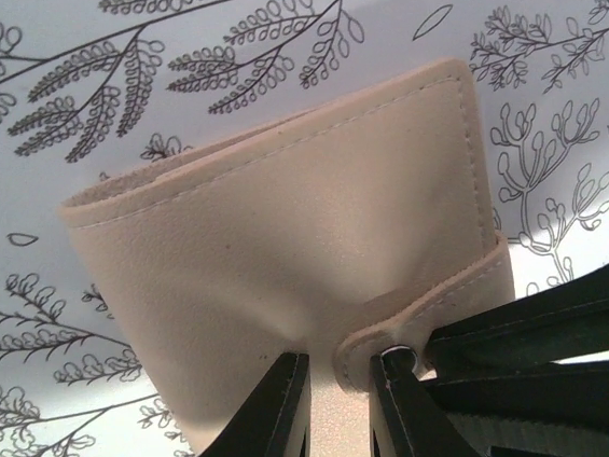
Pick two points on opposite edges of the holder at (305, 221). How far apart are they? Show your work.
Physical size ≈ 7.6 cm
Edge pixels: (139, 358), (496, 231)
Size in the image = √((496 - 139)² + (358 - 231)²) = 379 px
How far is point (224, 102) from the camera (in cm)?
8.6
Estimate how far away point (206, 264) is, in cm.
7.8
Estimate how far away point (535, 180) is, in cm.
12.1
